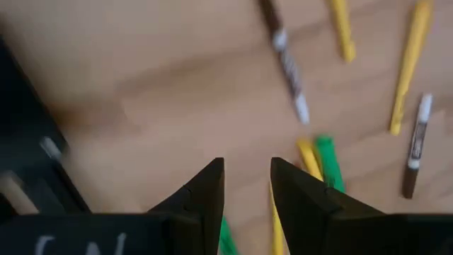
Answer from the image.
**Question:** How should the jaws travel relative to themselves to get to the yellow marker @ (415,49)?
**Answer:** Right by 18.0 cm, up by 5.3 cm, forward by 14.8 cm

**Question:** Which side of the fingers is the green marker @ (324,144) on, and how far over?
**Answer:** Right by 9.1 cm

**Question:** How far into the scene is the green marker @ (324,144), counting from the camera?
**Answer:** 24.1 cm

